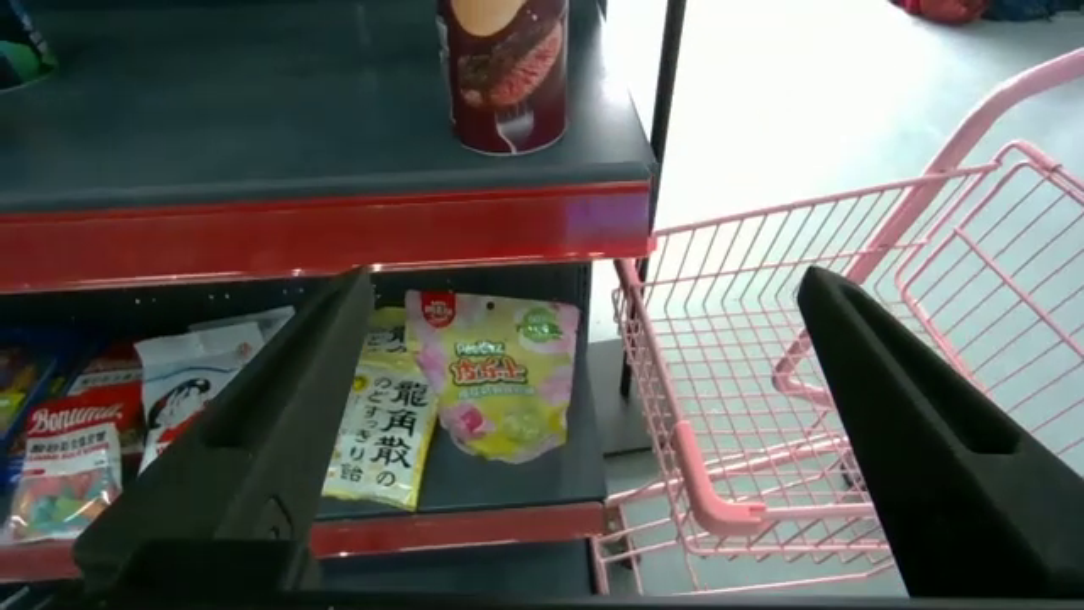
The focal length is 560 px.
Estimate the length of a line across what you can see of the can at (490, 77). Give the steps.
Physical span ≈ 5.9 cm
Endpoints: (447, 77), (566, 77)
Span in the image = 566 − 447 = 119 px
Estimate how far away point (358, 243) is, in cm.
28.5
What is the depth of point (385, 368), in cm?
68.2
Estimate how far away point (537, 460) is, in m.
0.627
